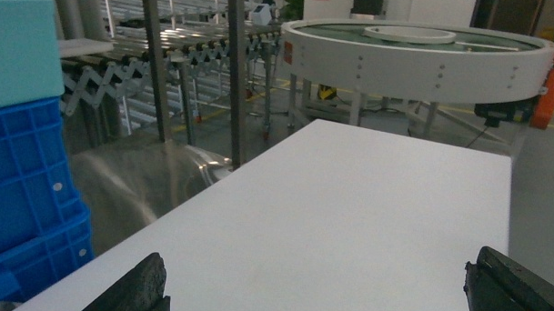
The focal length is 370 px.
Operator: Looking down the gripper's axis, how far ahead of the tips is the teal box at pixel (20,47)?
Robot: 32.3 centimetres
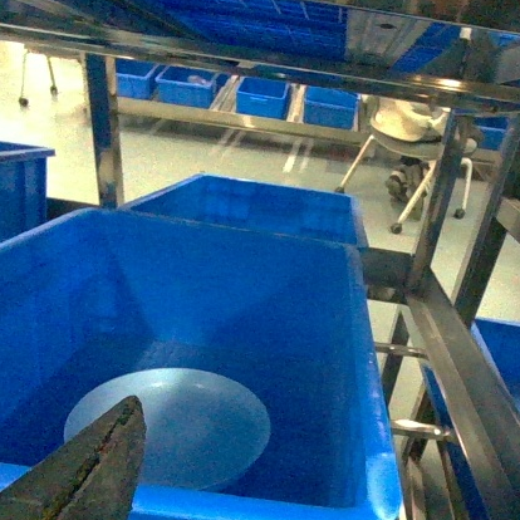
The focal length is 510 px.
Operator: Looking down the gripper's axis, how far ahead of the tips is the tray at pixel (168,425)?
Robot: 28.7 centimetres
